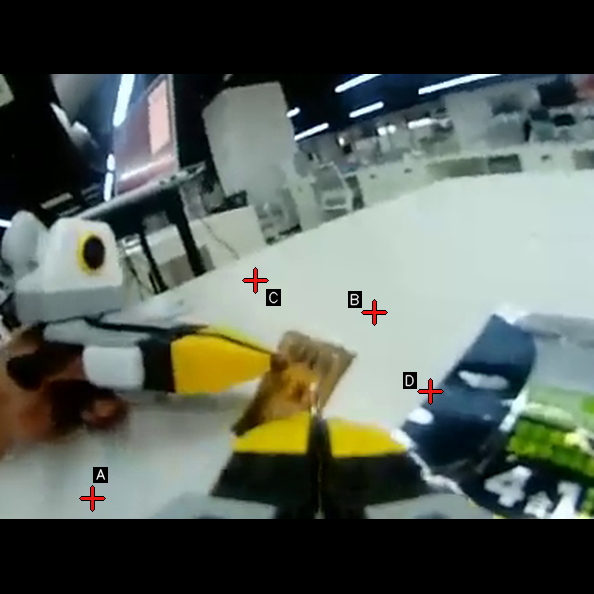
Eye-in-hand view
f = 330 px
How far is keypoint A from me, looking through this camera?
Approx. 12.7 cm.
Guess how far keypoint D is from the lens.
Approx. 14.3 cm.
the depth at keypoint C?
Approx. 41.7 cm.
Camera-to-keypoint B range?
Approx. 24.2 cm.
